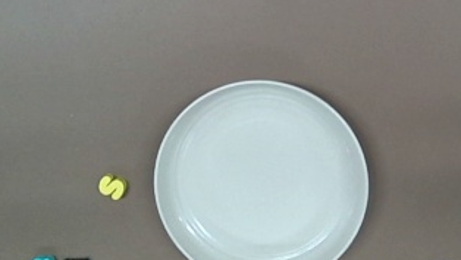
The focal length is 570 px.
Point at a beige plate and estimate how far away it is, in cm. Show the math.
Pixel: (260, 182)
Opposite edges: (154, 185), (369, 185)
Size in pixels = 369 - 154 = 215 px
Real size ≈ 19.9 cm
Depth = focal length × real size / size in pixels = 570 × 19.9 / 215 = 52.8 cm
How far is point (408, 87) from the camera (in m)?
0.532
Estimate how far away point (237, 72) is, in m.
0.538
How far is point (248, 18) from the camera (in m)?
0.532
